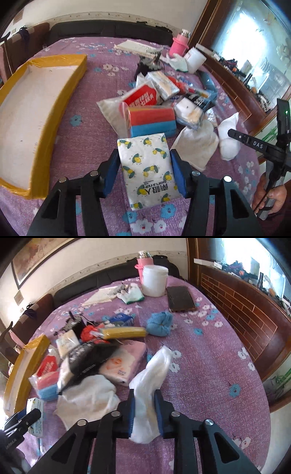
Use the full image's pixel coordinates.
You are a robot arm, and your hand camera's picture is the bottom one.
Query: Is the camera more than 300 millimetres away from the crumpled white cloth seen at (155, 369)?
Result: nope
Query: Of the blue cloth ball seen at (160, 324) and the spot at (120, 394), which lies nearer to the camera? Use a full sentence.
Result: Out of the blue cloth ball seen at (160, 324) and the spot at (120, 394), closest to the camera is the spot at (120, 394).
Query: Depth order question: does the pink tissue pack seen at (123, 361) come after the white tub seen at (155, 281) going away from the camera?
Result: nope
